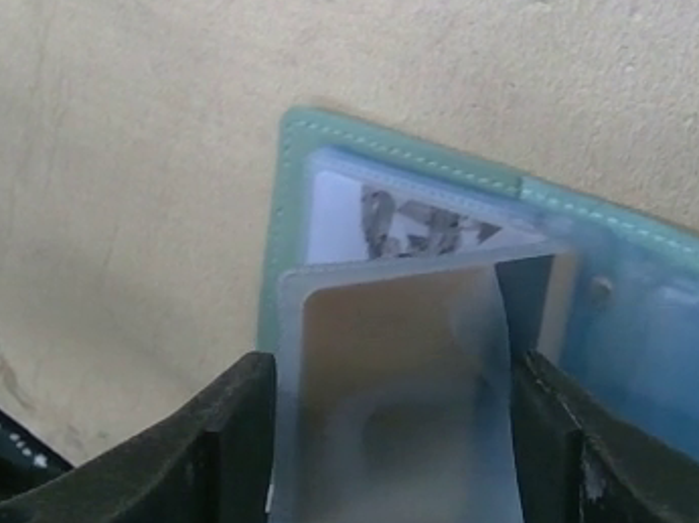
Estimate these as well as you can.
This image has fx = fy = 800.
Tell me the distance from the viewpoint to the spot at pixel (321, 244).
The camera is 191 millimetres from the spot at pixel (321, 244).
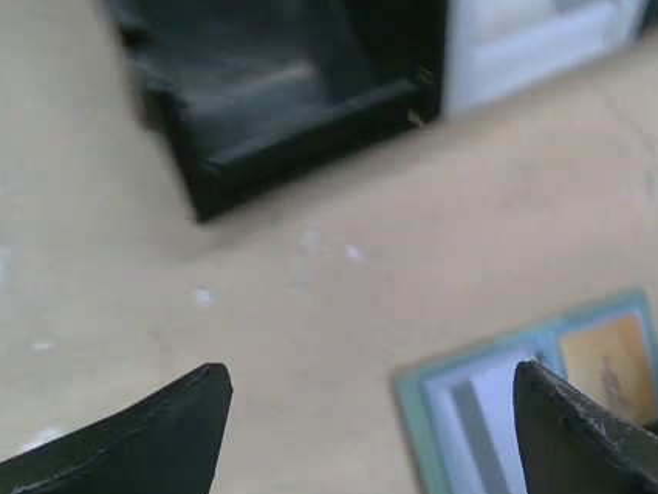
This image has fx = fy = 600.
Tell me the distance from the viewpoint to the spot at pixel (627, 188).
The camera is 332 millimetres from the spot at pixel (627, 188).
